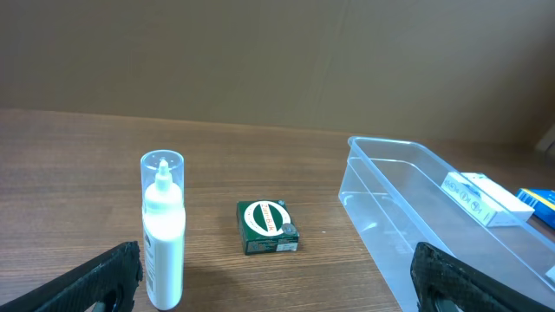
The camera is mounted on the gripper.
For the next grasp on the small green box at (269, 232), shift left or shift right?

left

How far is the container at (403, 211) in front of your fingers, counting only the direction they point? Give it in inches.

6.2 in

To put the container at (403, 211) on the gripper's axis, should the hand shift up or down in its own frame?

down

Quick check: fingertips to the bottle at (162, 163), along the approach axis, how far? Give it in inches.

4.3 in

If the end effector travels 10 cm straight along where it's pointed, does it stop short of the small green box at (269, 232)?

yes

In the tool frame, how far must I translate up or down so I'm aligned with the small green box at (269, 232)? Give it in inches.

5.7 in down

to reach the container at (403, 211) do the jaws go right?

yes

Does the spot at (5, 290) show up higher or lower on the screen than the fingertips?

lower

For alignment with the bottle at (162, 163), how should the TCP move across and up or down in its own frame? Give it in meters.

0.084 m left / 0.022 m down

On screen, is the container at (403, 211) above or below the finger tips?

above

